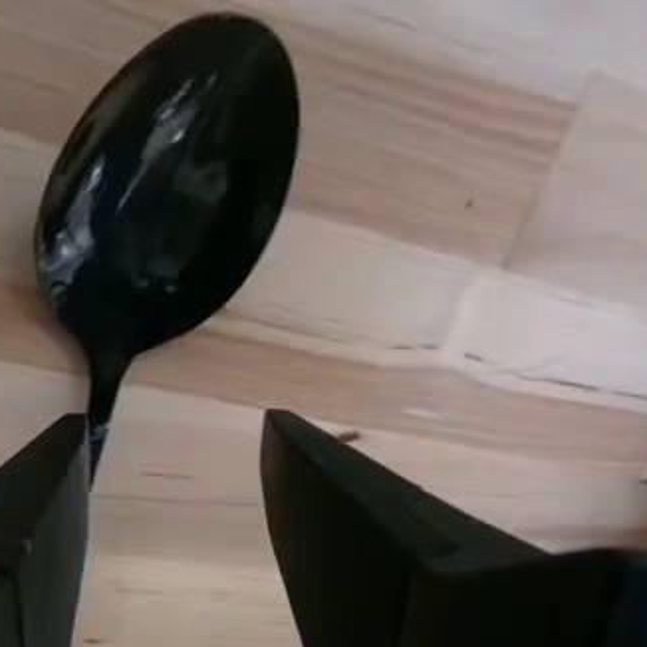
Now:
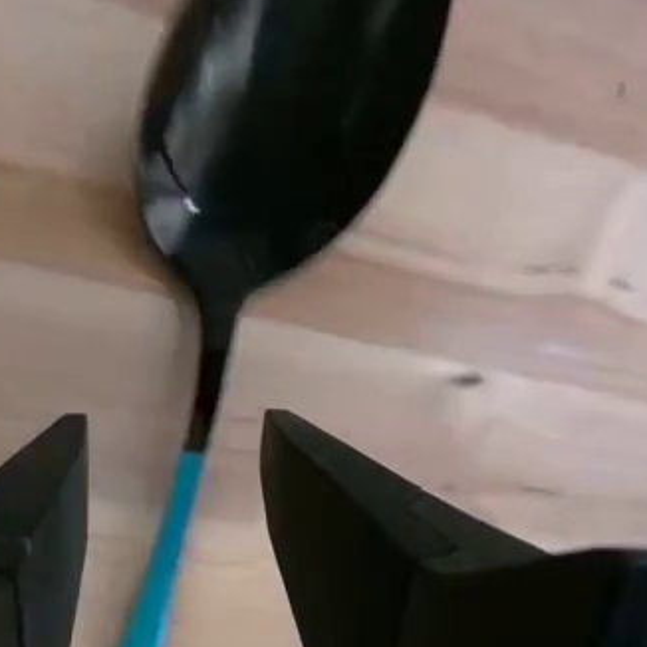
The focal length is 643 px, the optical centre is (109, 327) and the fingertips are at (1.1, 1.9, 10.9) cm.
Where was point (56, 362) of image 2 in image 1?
out of view
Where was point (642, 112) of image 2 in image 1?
[485, 222]
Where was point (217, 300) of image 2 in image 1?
[105, 361]
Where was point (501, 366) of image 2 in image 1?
[372, 424]
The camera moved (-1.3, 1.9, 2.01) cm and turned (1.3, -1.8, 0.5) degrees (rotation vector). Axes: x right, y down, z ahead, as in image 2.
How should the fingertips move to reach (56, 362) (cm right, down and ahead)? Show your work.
Same point in image 1: out of view, so can't triangulate
Depth by eye: about 11.9 cm
Right of the camera = (x - centre x) * depth / focal length = (56 - 109) * 11.9 / 643 = -1.0 cm
Down from the camera = (y - centre y) * depth / focal length = (362 - 327) * 11.9 / 643 = 0.6 cm
Offset = (right, down, depth) - fingertips = (-1.0, 0.6, 11.9) - (1.1, 1.9, 10.9) = (-2.1, -1.3, 1.0) cm
If I closed now, would that point be between the fingertips? maybe
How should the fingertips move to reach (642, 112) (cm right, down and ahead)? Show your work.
Same point in image 1: (485, 222)
Lens distortion: small
Corrected for the turn = (485, 222) rotated by (-1.3, 1.8, -0.5) degrees = (510, 232)
Parallax in x = 510 - 642 = -132 px
Pixels from centre = 510 - 109 = 401 px
Depth = (focal length * move right - pixels from centre * move ahead) / parallax = (643 * (-1.3) - 401 * 2.01) / (-132) = (-835.9 - 806.01) / (-132) = -1641.91 / (-132) = 12.4 cm
Right of the camera = (x - centre x) * depth / focal length = (642 - 109) * 12.4 / 643 = 10.3 cm
Down from the camera = (y - centre y) * depth / focal length = (112 - 327) * 12.4 / 643 = -4.1 cm
Offset = (right, down, depth) - fingertips = (10.3, -4.1, 12.4) - (1.1, 1.9, 10.9) = (9.2, -6.0, 1.5) cm
If I closed now, would that point be between the fingertips? no
